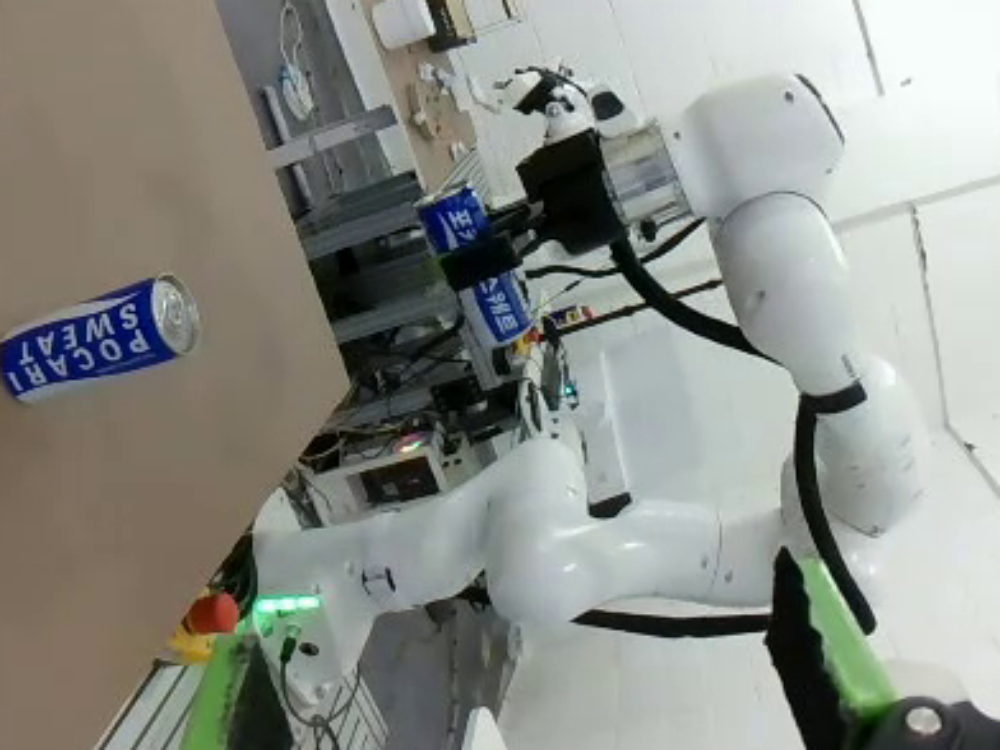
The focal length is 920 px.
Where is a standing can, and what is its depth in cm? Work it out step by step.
Position in the image: (98, 343)
Opposite edges: (86, 301), (108, 375)
Size in pixels = sqrt((108 - 86)^2 + (375 - 301)^2) = 77 px
Physical size: about 4.7 cm
Distance from the camera = focal length * physical size / size in pixels = 920 * 4.7 / 77 = 56.2 cm
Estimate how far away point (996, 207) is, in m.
3.958
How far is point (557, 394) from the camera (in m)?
2.926
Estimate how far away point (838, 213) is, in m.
4.159
